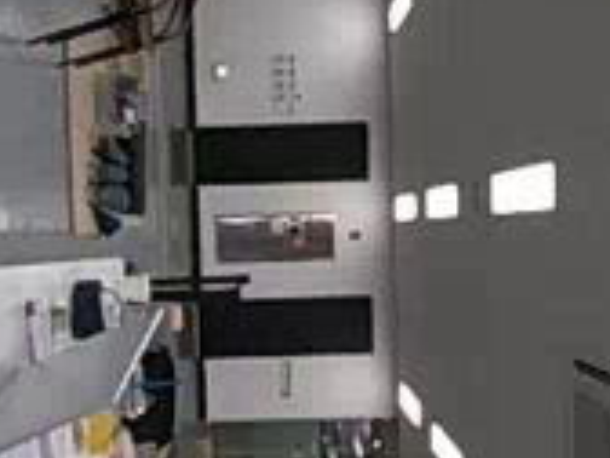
Q1. Where along the depth axis is the spot at pixel (x=234, y=398), counting from the camera (m)? Answer in a sentence.
A1. I'd say 7.96 m.

Q2. Where along the depth axis is the spot at pixel (x=383, y=30), counting from the camera (m)? Answer in a sentence.
A2. I'd say 8.79 m.

Q3. Where along the depth axis is the spot at pixel (x=281, y=398), counting from the camera (m)? Answer in a sentence.
A3. I'd say 8.13 m.

Q4. Where along the depth axis is the spot at pixel (x=277, y=56), counting from the camera (m)? Answer in a sentence.
A4. I'd say 8.39 m.

Q5. Where along the depth axis is the spot at pixel (x=361, y=434), counting from the camera (m)? Answer in a sentence.
A5. I'd say 8.78 m.

